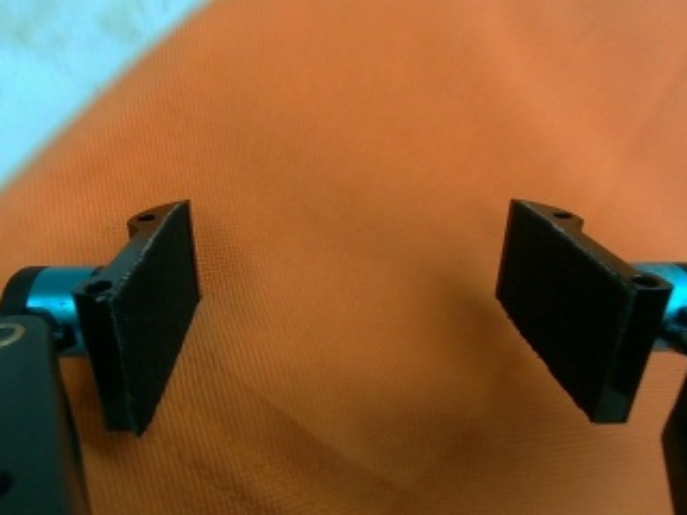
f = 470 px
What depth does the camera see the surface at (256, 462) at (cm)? 12.1 centimetres
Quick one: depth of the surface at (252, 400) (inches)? 4.9 inches
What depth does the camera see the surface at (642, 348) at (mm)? 77 millimetres
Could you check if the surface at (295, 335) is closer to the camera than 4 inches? no
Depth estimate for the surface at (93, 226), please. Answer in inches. 5.2 inches
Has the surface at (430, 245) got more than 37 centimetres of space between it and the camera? no
